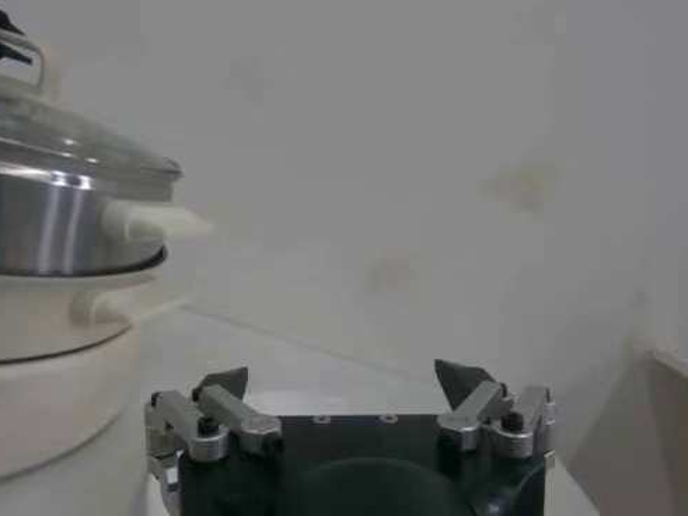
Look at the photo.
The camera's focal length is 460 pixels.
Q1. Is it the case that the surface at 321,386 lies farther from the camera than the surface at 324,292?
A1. no

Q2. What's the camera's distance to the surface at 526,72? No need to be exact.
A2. Estimated at 65cm.

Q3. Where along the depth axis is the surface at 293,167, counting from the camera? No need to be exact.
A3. Estimated at 67cm.

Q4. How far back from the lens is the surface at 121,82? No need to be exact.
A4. Around 68cm.

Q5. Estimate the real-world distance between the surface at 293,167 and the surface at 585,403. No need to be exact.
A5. Roughly 56cm.

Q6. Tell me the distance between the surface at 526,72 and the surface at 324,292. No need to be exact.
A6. That's roughly 42cm.

